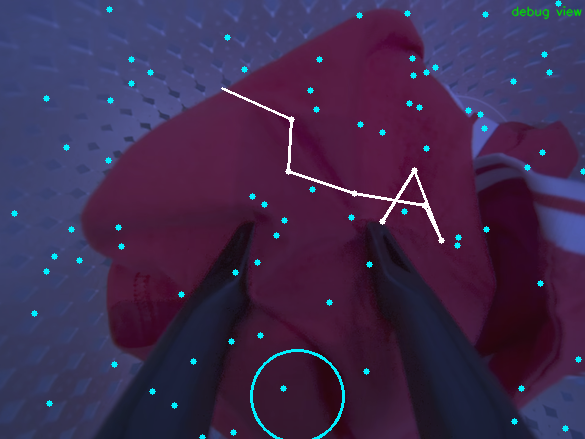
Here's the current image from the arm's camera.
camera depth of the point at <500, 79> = 13.0 centimeters.
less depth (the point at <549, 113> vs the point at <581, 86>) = The point at <581, 86>.
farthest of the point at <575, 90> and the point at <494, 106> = The point at <494, 106>.
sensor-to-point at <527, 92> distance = 13.2 centimeters.
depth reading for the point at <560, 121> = 13.5 centimeters.
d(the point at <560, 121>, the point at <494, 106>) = 3.2 centimeters.
